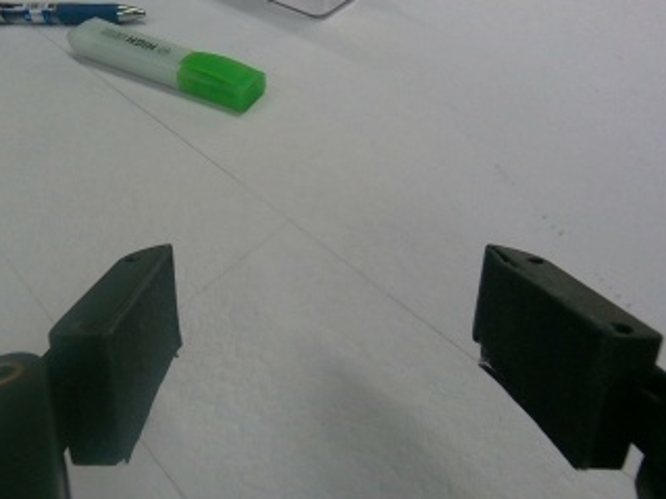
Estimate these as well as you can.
### Tell me if the highlighter would slide into a 2 inches opening without touching the sides.
yes

### Tell me the distance from the camera to the highlighter.
about 8.9 inches

